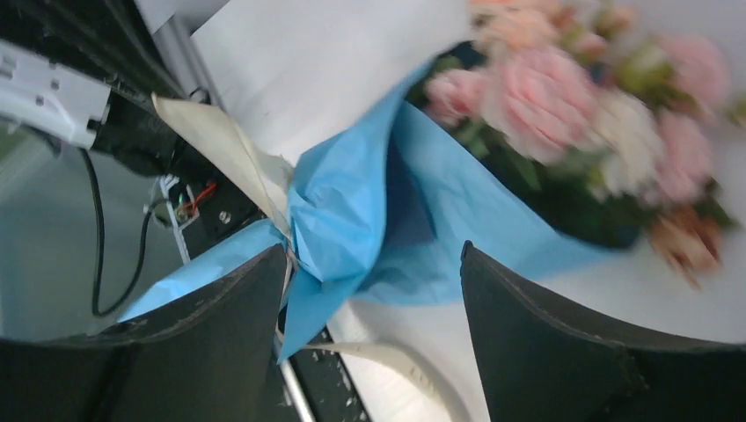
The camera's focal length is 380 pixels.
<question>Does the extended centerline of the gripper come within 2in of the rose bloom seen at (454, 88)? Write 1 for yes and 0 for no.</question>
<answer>0</answer>
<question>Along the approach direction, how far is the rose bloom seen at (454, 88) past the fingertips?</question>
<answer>Roughly 17.1cm ahead of the tips.</answer>
